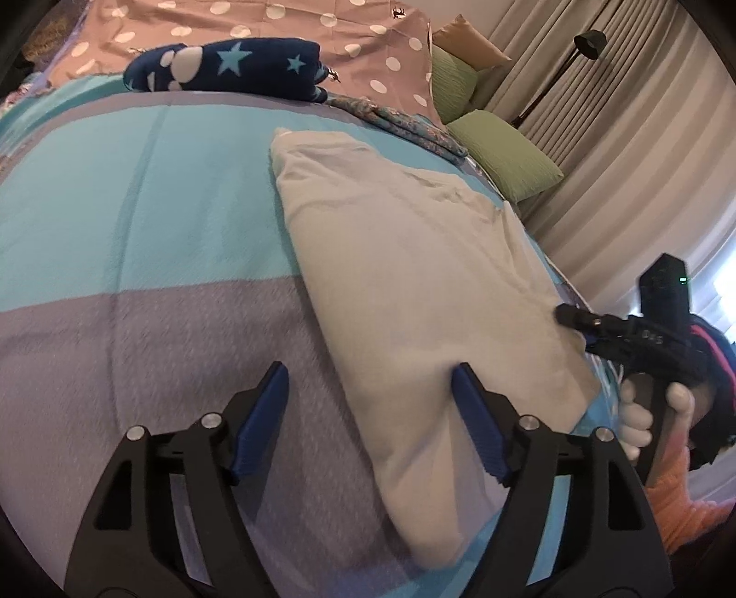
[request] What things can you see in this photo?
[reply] A bed with a pale folded cloth on it, a rolled navy cloth with stars, some pillows, a polka-dot cloth, curtains, a dark lamp and a hand holding another black gripper.
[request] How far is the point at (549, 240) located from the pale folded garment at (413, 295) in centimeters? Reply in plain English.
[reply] Measured in 3D, the distance from the point at (549, 240) to the pale folded garment at (413, 295) is 129.7cm.
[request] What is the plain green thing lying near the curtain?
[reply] a green pillow
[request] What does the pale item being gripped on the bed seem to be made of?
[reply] It seems to be made of soft fabric.
